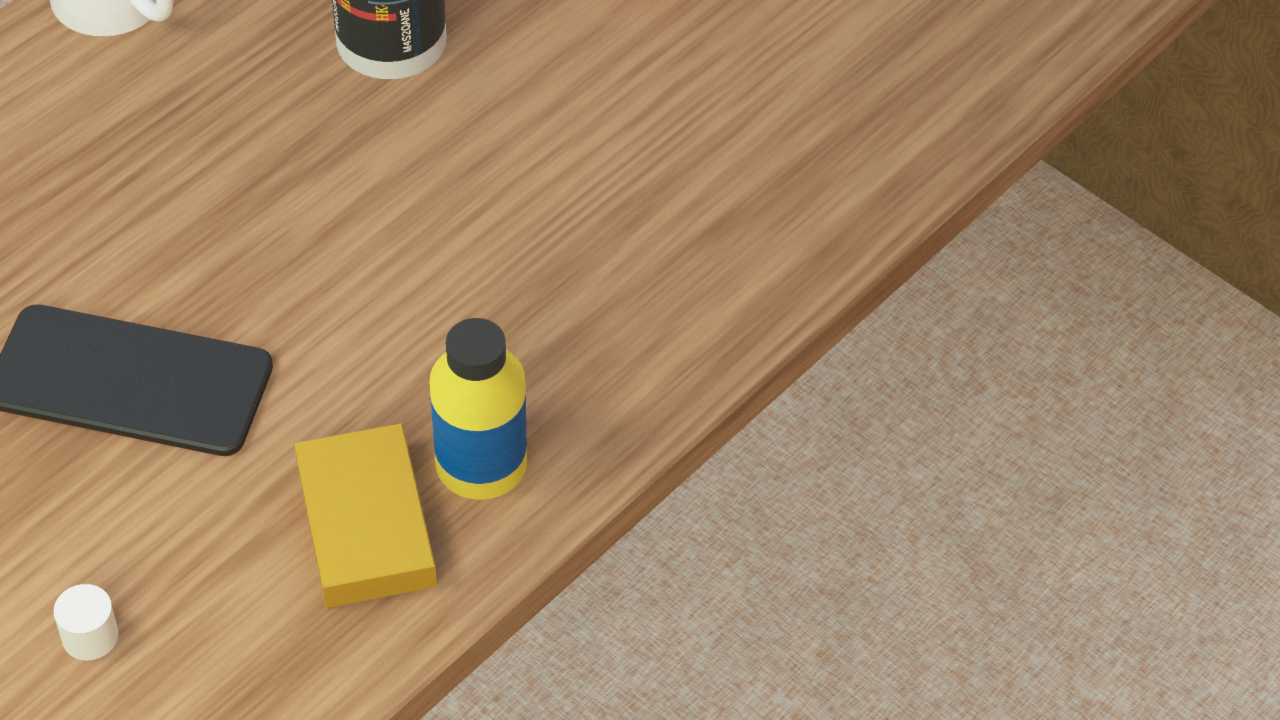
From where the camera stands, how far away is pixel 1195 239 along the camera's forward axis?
2577 mm

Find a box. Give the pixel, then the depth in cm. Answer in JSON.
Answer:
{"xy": [365, 515], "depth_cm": 138.4}

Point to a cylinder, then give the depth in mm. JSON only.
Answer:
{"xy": [86, 622], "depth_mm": 1337}

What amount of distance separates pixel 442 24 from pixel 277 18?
106mm

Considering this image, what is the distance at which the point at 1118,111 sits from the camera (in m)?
2.542

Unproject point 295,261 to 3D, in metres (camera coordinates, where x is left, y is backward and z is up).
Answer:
(0.193, -1.510, 0.055)

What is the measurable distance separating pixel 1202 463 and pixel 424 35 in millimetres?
1125

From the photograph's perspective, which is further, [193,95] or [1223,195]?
[1223,195]

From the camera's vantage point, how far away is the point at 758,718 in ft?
7.510

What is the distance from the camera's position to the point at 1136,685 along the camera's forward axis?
7.599 feet

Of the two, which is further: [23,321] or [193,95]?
[193,95]

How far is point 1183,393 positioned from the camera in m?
2.503

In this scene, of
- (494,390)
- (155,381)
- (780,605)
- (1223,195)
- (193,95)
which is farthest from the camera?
(1223,195)

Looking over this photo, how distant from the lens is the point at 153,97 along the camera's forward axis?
1.581 metres

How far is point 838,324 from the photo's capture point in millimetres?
1503

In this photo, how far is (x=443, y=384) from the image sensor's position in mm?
1359

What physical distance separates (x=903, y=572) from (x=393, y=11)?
0.992 meters

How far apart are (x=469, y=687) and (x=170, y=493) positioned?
916 mm

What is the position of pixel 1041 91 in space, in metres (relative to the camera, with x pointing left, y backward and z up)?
(-0.239, -1.598, 0.160)
